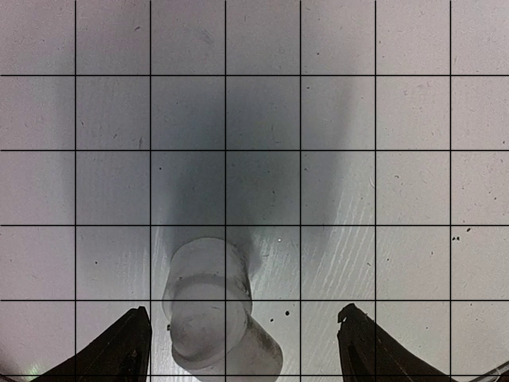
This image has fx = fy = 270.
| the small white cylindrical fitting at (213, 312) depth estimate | 8.3 centimeters |
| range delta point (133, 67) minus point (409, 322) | -5.9 centimeters |
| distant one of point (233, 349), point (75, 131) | point (75, 131) |
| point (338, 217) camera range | 12.6 centimeters |
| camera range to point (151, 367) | 14.9 centimeters |
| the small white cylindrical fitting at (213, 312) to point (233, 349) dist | 1.5 centimeters |
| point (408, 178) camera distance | 12.4 centimeters |
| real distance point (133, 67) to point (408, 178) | 14.1 centimeters |
